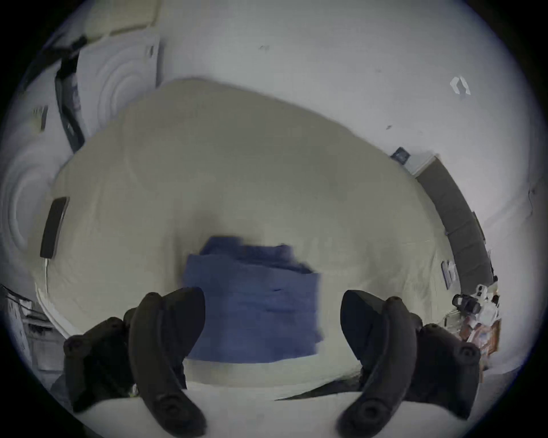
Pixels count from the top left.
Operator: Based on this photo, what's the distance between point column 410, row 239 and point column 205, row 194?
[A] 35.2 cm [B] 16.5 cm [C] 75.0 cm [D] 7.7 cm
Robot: C
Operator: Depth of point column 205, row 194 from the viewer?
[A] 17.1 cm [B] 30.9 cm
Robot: B
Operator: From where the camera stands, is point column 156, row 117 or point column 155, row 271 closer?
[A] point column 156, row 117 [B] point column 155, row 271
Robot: B
